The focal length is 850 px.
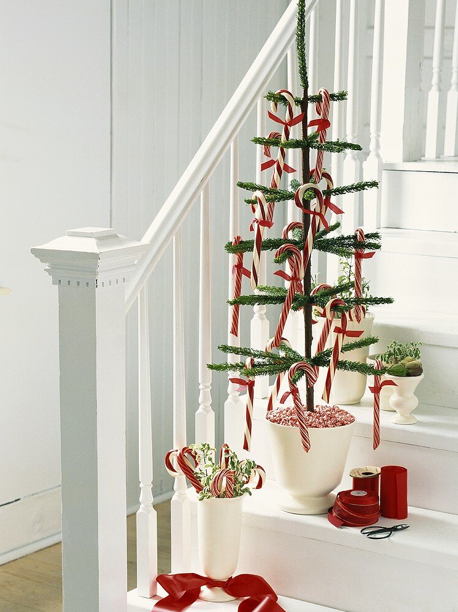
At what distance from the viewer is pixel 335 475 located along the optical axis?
82.5 inches

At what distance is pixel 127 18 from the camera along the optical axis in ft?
11.8

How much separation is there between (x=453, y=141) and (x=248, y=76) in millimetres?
1195

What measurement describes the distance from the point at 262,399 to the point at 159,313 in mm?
1469

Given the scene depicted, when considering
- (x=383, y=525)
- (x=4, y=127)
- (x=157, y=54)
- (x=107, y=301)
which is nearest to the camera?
(x=107, y=301)

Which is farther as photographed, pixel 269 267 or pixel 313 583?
pixel 269 267

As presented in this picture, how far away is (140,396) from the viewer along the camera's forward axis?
2.22 m

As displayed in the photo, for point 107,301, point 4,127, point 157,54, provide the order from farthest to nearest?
point 157,54
point 4,127
point 107,301

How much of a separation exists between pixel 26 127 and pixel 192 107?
0.99 meters

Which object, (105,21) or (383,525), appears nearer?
(383,525)

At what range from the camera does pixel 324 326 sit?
2147 millimetres

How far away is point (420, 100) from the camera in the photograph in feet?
9.47

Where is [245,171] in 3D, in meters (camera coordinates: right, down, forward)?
(0.09, -0.69, 4.37)

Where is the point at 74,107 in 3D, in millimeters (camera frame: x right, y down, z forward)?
(-618, -794, 3421)

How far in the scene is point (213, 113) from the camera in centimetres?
413

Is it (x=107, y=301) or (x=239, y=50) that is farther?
(x=239, y=50)

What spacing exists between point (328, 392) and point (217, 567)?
515mm

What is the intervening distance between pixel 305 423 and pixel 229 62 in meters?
2.64

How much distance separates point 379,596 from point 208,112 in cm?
268

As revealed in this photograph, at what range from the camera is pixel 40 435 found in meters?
3.41

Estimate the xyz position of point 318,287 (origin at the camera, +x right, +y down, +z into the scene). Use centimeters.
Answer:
(22, -5, 211)

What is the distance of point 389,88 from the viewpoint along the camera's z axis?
9.10 ft

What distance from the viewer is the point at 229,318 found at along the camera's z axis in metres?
2.34
